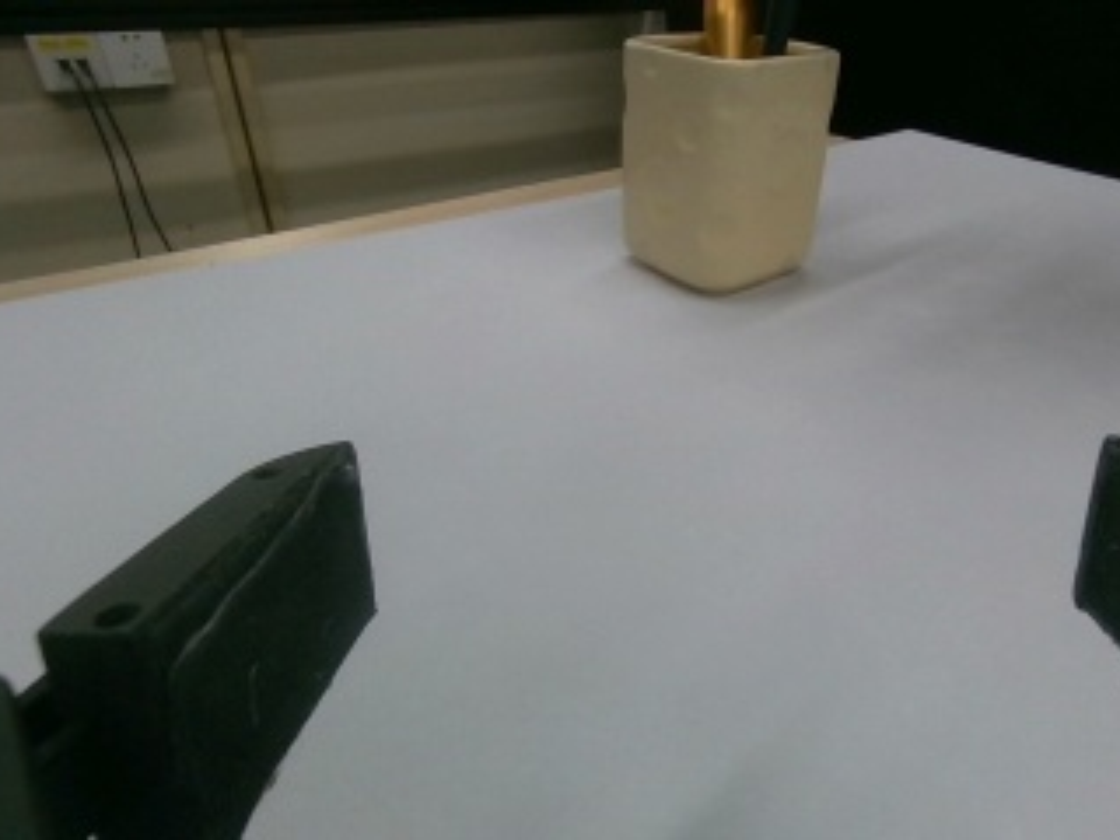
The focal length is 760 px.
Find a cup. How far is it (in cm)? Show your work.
Position in the image: (726, 117)
Opposite edges: (709, 292), (731, 62)
Apparent size = √((731 − 709)² + (292 − 62)²) = 231 px
True size ≈ 10.3 cm
Distance = focal length × true size / apparent size = 760 × 10.3 / 231 = 33.9 cm
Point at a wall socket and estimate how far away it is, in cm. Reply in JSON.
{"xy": [124, 57], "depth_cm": 115.0}
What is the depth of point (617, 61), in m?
1.780
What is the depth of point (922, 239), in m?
0.460
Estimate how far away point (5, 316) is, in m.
0.338
